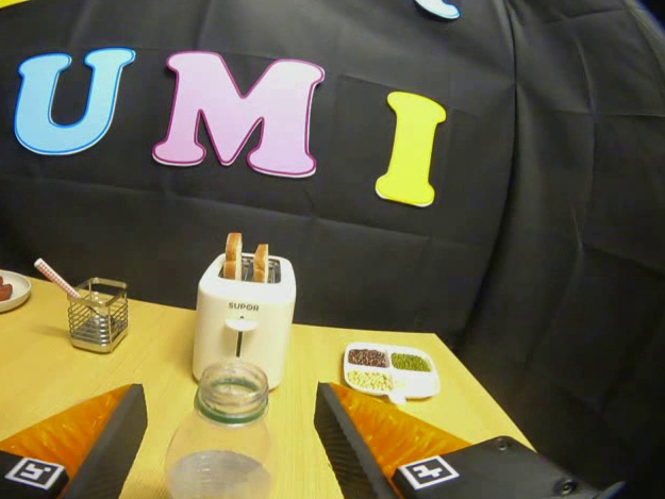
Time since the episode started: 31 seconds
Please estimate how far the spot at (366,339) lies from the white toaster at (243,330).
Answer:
13.2 in
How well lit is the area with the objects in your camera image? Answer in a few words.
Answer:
Brightly lit
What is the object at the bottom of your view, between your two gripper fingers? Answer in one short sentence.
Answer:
It is a clear, open bottle with a green ring around its neck.
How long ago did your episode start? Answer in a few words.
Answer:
31 seconds ago
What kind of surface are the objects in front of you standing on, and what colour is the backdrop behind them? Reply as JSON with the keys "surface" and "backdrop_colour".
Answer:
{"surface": "table", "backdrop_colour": "black"}
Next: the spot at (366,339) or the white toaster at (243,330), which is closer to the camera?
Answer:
The white toaster at (243,330)
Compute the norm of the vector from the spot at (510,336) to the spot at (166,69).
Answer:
44.9 in
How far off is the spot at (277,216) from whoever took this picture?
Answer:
28.5 in
